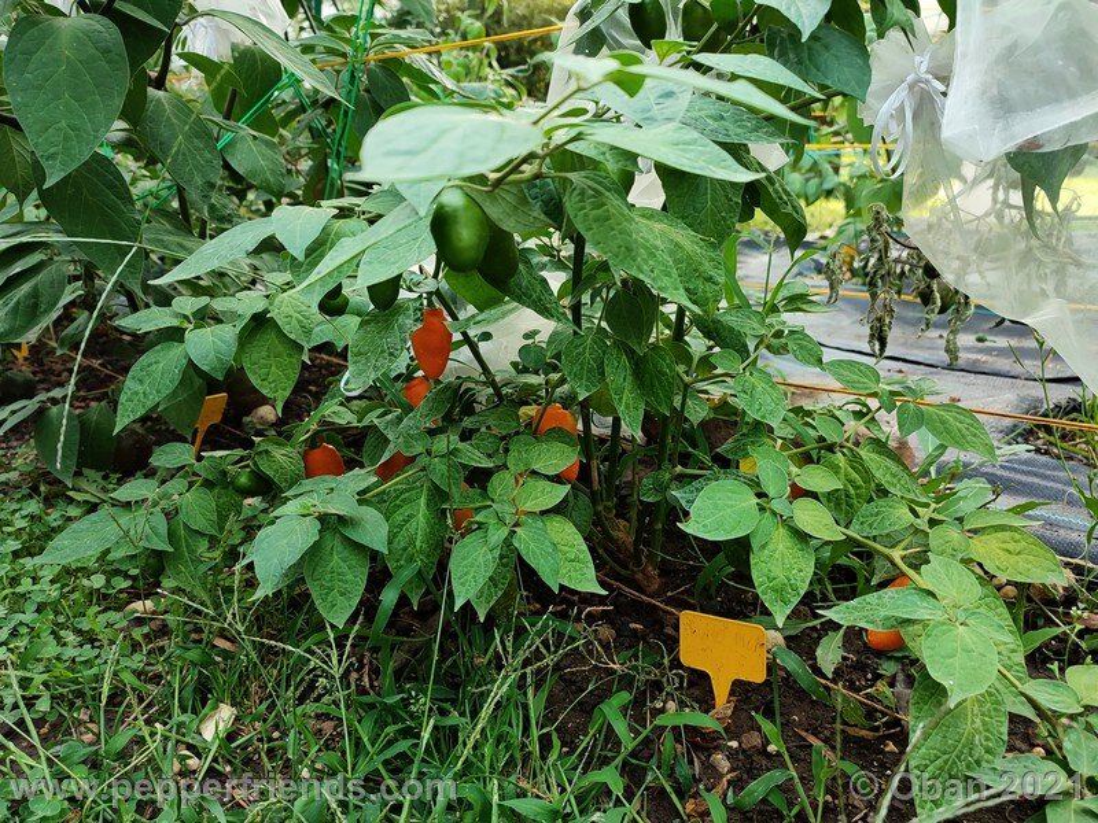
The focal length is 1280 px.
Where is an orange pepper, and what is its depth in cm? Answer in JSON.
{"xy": [433, 343], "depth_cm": 101.5}
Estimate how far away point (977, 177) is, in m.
1.17
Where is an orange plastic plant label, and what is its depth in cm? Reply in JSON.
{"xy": [722, 650], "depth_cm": 100.1}
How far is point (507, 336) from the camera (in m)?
1.35
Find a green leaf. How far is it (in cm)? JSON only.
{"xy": [719, 89], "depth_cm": 65.9}
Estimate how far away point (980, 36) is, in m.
1.00
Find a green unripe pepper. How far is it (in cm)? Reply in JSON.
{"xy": [460, 229], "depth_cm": 75.7}
